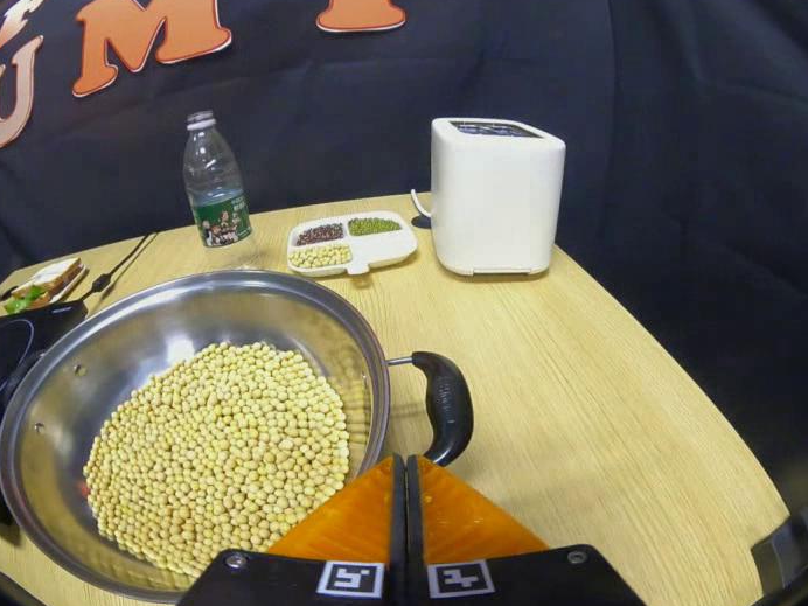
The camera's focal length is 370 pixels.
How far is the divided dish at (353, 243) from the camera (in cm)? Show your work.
Real span ≈ 15.7 cm
Edge pixels: (286, 252), (416, 238)
Apparent span = √((416 − 286)² + (252 − 238)²) = 131 px
Distance = focal length × real span ÷ apparent span = 370 × 15.7 ÷ 131 = 44.3 cm
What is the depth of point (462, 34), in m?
0.52
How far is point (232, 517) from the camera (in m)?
0.16
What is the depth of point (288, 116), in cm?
58.2
